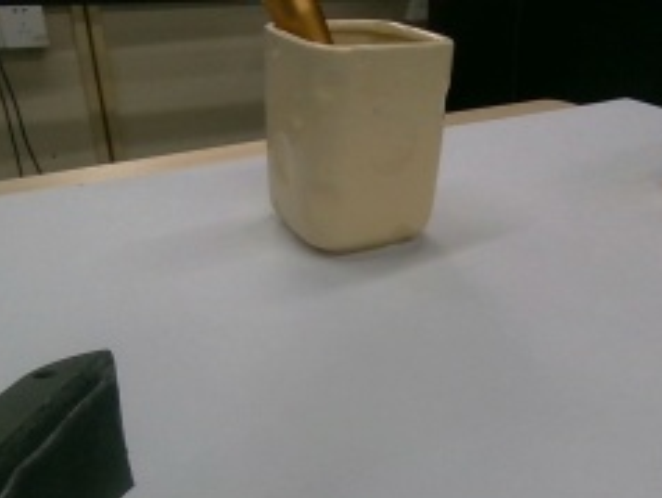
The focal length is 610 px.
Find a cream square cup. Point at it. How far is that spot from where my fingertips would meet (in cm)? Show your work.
Where the fingertips would meet: pixel (391, 374), depth ≈ 11.4 cm
Cream square cup: pixel (357, 90), depth ≈ 28.5 cm
Ahead = object depth − fingertip depth = 28.5 − 11.4 = 17.1 cm
Right of the fingertips ≈ -0.2 cm
Down from the fingertips ≈ -12.3 cm
Total distance = √(ahead² + right² + down²) = √(17.1² + (-0.2)² + (-12.3)²) = 21.1 cm
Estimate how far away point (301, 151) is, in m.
0.31
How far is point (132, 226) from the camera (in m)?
0.36
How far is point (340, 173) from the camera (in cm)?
30.7
